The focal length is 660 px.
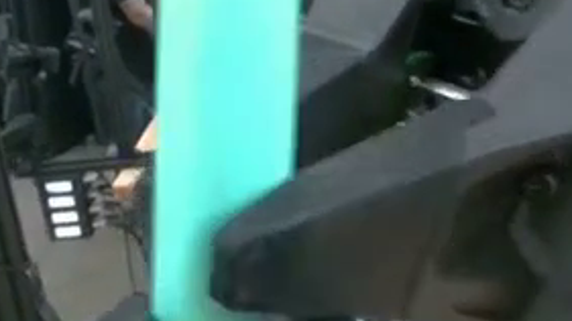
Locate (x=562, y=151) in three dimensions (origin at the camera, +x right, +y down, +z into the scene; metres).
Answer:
(0.041, -0.001, 0.108)

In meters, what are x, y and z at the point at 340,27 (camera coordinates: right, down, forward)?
(0.009, -0.024, 0.124)

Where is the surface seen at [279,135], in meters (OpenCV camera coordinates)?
(-0.001, -0.003, 0.095)

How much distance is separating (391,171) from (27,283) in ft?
1.551

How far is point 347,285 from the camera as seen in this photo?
0.097 m

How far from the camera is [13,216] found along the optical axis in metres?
0.493

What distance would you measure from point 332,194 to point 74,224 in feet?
5.637

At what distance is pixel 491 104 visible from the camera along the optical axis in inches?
4.13

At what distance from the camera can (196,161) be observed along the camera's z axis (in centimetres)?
9.0

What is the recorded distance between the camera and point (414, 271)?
0.102 m

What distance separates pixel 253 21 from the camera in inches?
3.13

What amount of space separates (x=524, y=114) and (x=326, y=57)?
3.5 centimetres

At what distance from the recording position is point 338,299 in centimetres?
9.8

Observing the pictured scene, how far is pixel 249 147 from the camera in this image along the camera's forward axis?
9.2 centimetres

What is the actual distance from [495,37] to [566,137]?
38mm

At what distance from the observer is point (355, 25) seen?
0.124 m
